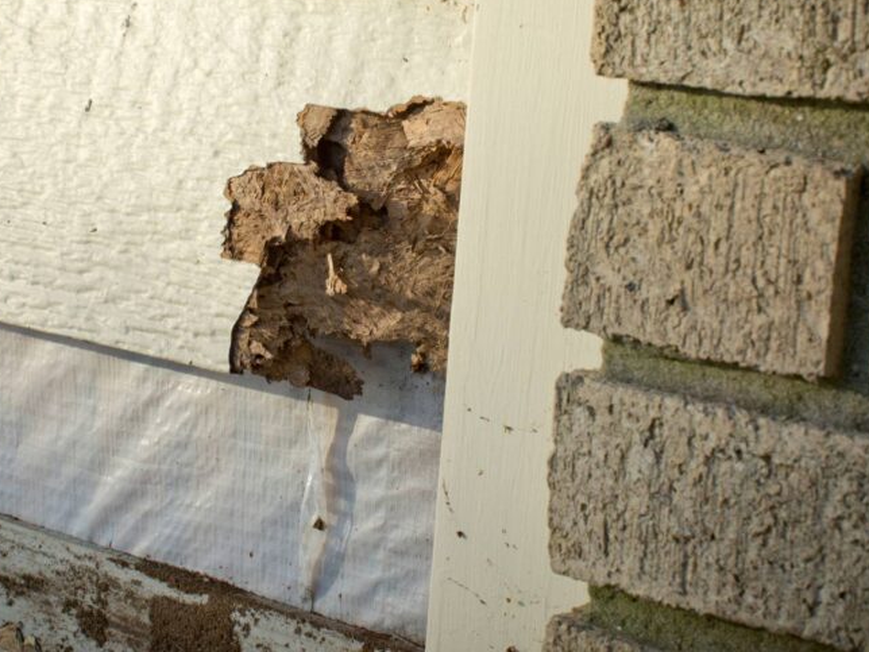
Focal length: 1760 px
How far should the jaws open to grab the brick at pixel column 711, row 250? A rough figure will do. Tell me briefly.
That'd be about 9 centimetres.
